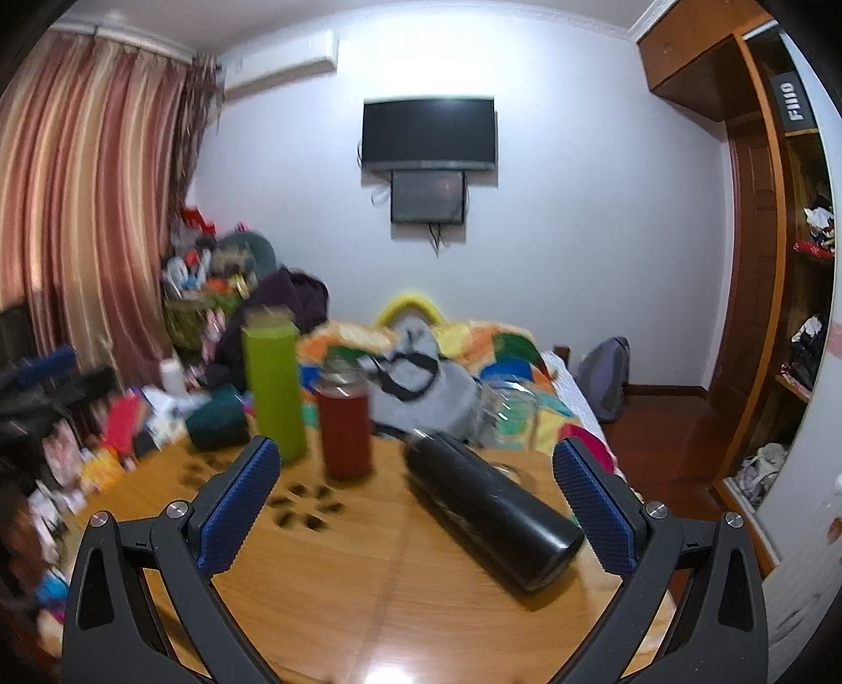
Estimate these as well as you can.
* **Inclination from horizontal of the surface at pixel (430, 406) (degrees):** 19°
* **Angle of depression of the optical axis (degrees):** 13°
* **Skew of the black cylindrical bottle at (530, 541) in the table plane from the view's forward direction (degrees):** 32°
